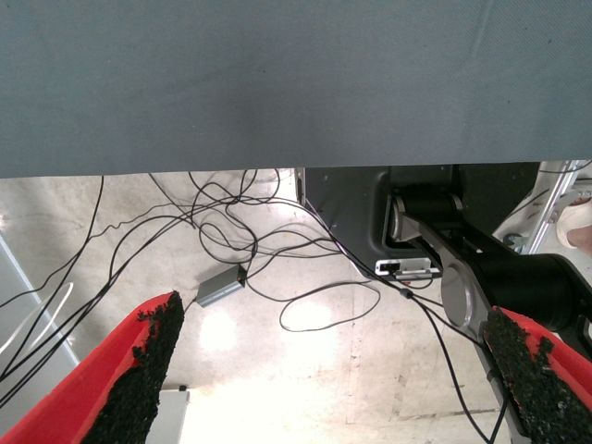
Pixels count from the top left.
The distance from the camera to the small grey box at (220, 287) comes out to 137.5 cm.
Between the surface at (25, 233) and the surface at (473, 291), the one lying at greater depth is the surface at (25, 233).
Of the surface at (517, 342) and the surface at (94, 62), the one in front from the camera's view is the surface at (517, 342).
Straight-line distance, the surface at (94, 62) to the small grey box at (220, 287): 122.9 cm.
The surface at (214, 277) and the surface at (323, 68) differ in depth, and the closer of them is the surface at (323, 68).
